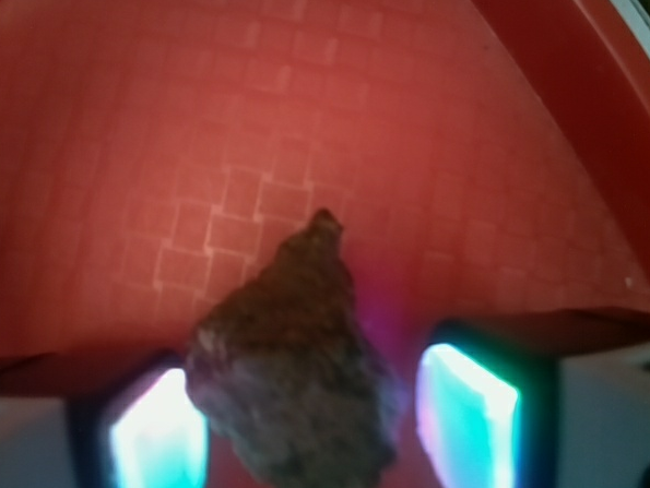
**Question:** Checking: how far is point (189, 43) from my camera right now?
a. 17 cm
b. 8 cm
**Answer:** b.

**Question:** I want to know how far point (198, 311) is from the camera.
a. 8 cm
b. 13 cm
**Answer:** a.

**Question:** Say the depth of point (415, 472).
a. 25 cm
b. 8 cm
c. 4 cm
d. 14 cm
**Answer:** b.

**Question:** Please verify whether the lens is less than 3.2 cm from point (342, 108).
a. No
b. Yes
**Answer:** a.

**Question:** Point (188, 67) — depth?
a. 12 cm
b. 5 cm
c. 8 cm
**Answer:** c.

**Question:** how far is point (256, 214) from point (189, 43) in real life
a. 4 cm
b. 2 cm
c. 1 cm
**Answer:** a.

